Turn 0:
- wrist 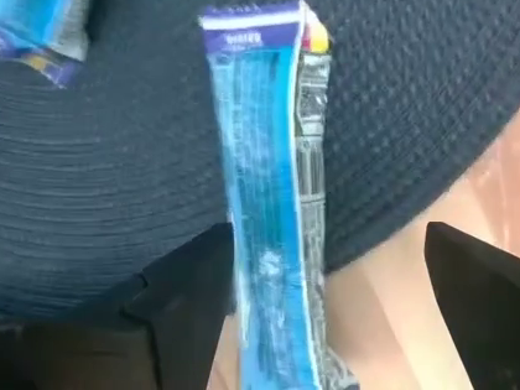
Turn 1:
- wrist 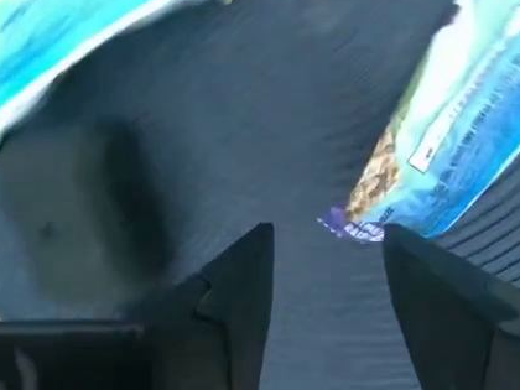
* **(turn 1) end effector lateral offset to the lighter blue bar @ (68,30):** left: 0.07 metres
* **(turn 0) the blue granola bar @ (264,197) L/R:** left
